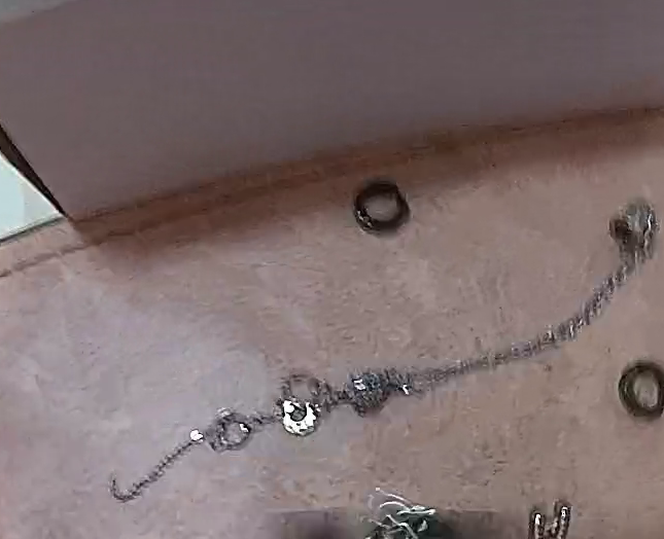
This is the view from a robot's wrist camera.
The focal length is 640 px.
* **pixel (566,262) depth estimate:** 148 mm.
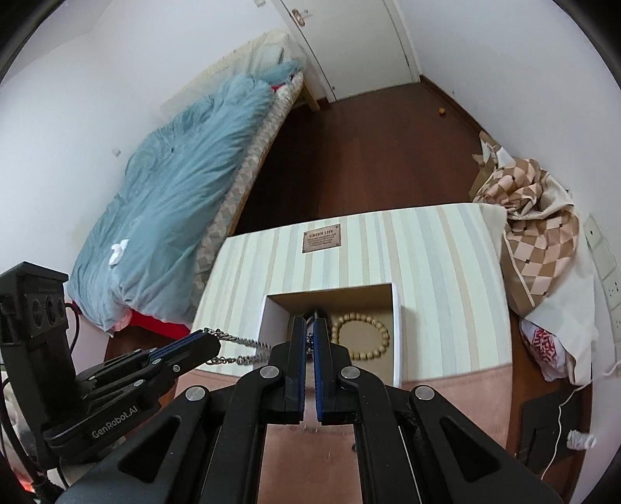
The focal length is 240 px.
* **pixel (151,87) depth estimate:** 1571 mm.
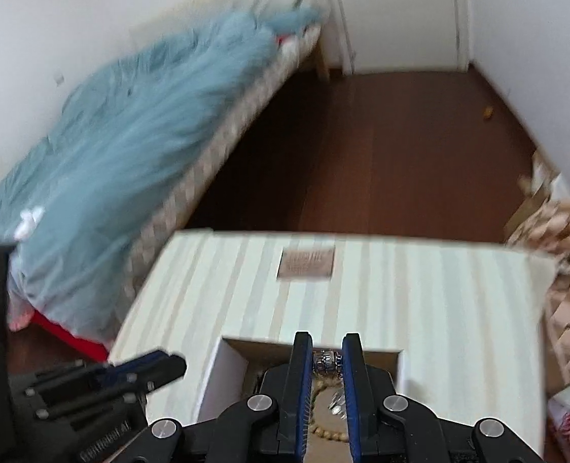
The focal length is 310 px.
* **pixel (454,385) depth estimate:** 248 mm.
